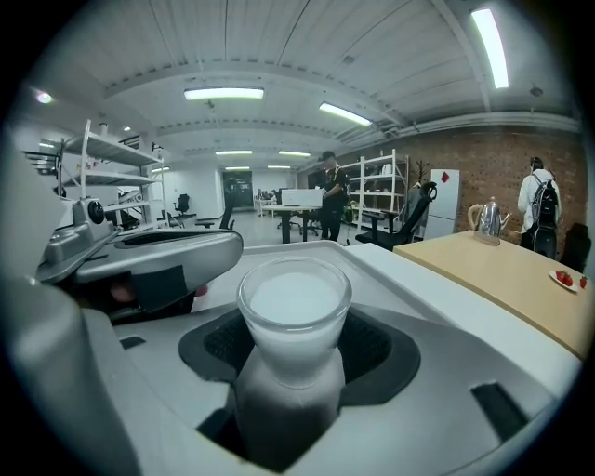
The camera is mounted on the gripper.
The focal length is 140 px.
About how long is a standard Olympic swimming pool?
An Olympic swimming pool is 50 metres long.
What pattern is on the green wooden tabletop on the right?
It isn't green; it's plain light tan.
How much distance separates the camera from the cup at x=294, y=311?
0.3 feet
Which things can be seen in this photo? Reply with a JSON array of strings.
["glass", "table", "kettle", "plate", "strawberries", "office chair", "shelves", "people", "backpack", "brick wall", "ceiling lights"]
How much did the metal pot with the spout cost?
Can't tell from the photo.
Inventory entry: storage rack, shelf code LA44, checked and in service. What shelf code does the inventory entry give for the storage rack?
The shelf code given is LA44.
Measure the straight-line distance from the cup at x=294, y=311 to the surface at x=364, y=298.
0.4 feet
